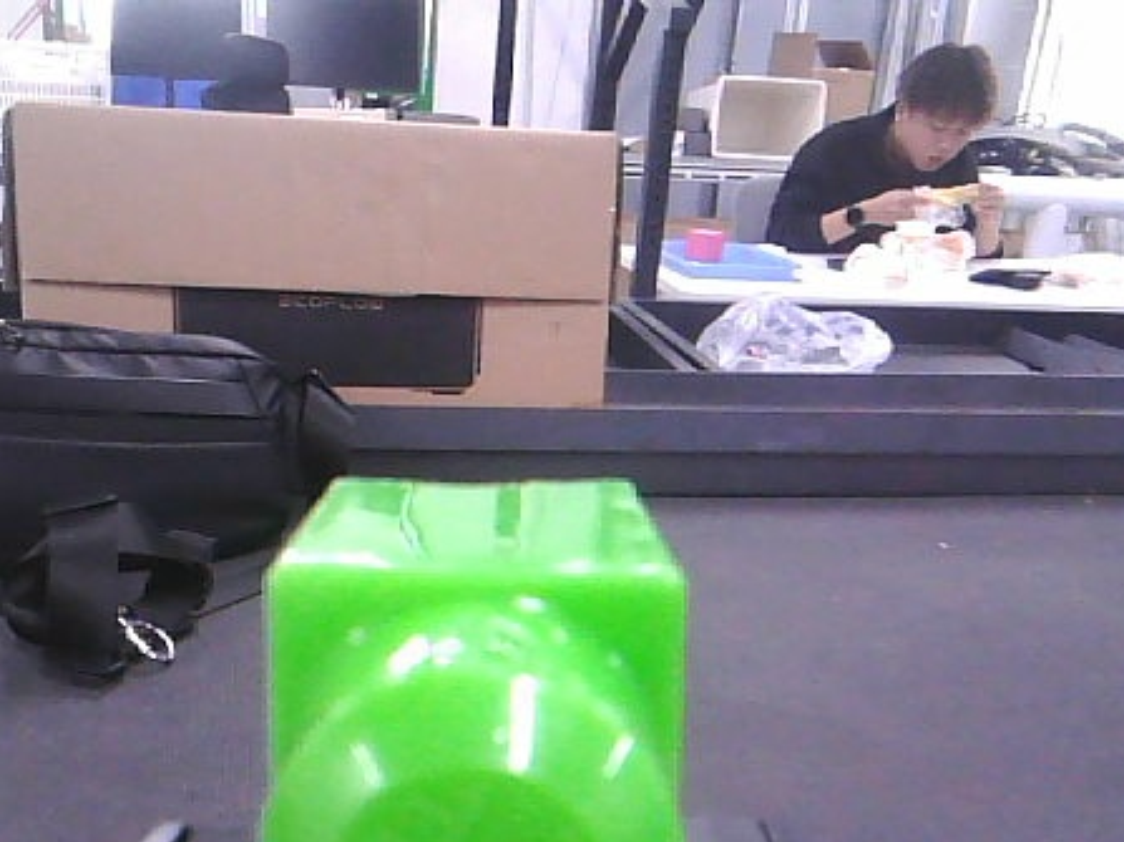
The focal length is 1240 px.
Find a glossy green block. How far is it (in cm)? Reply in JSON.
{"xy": [471, 828], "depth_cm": 7.9}
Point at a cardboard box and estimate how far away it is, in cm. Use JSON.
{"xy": [421, 262], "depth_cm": 94.6}
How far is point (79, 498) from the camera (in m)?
0.80
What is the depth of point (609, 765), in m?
0.08
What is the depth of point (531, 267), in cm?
96.0
